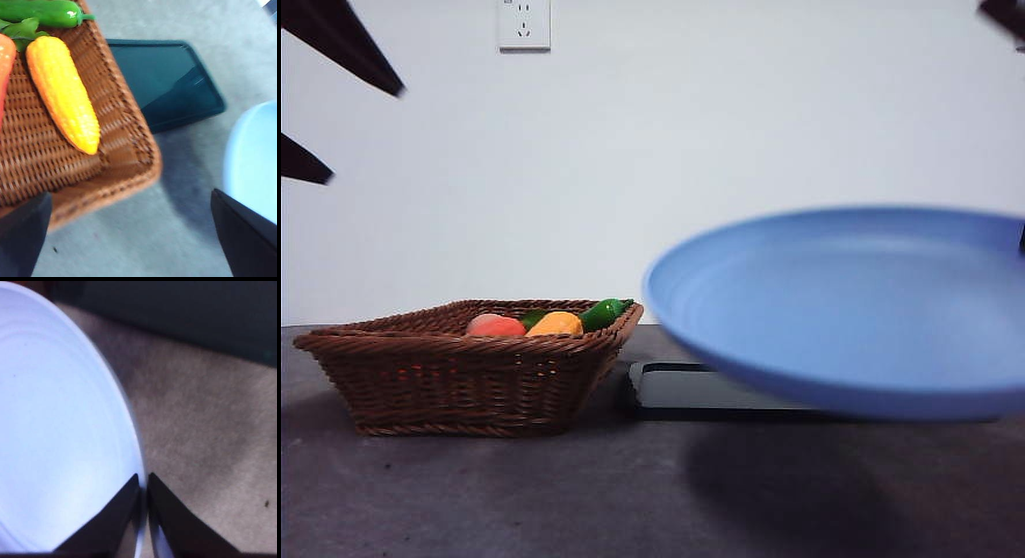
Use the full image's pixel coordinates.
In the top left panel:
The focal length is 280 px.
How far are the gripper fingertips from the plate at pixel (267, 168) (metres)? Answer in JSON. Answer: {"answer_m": 0.273}
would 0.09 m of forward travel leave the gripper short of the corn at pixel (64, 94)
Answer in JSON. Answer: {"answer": true}
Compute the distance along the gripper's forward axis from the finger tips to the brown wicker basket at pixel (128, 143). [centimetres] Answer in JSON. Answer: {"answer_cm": 18.1}
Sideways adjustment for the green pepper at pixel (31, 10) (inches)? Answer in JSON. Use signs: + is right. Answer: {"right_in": -4.6}
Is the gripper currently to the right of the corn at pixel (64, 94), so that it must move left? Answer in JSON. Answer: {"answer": true}
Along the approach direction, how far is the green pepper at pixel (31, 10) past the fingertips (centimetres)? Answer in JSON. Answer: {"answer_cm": 23.9}
